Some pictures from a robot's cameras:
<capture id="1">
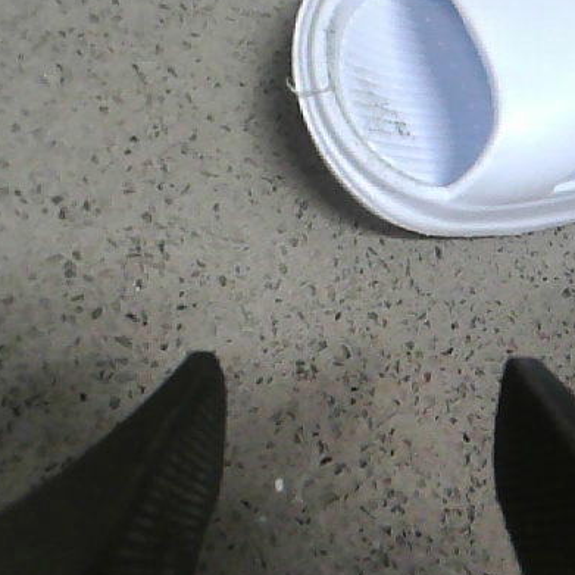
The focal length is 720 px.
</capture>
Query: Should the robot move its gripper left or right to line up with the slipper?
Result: right
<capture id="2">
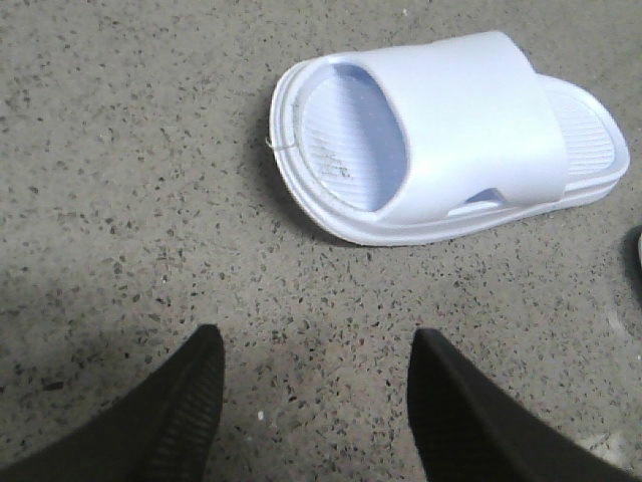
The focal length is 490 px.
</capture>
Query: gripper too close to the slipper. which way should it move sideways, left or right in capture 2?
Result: left
